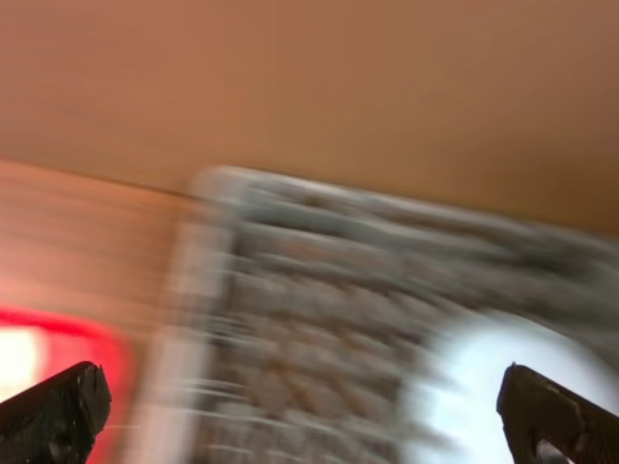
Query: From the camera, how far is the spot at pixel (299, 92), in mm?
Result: 334 mm
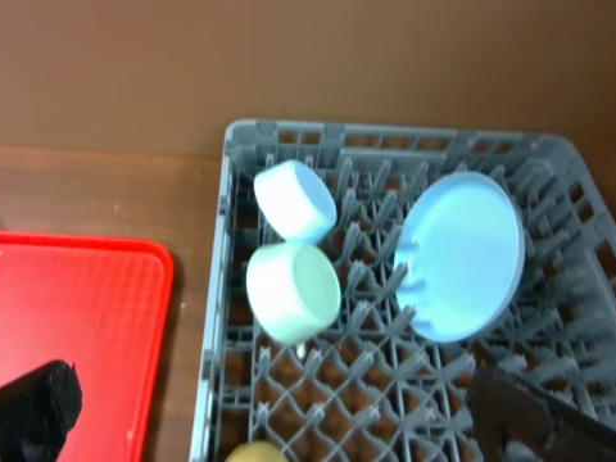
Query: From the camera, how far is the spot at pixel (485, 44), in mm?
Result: 503 mm
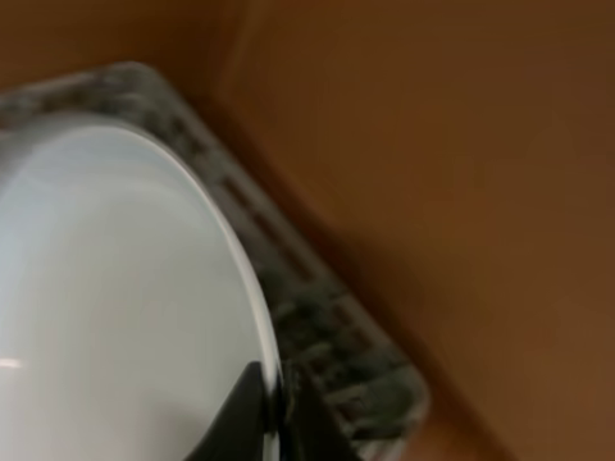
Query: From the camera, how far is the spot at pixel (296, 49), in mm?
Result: 487 mm
